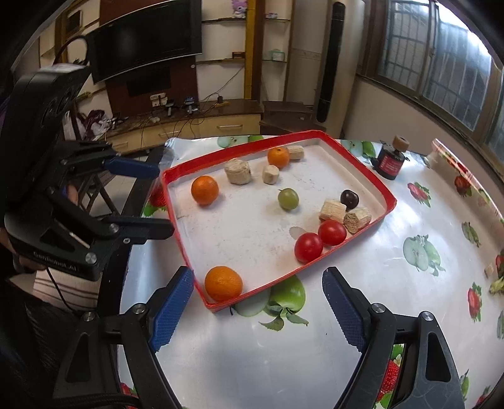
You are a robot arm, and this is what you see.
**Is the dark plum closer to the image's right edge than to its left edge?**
yes

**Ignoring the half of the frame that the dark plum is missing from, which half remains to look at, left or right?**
right

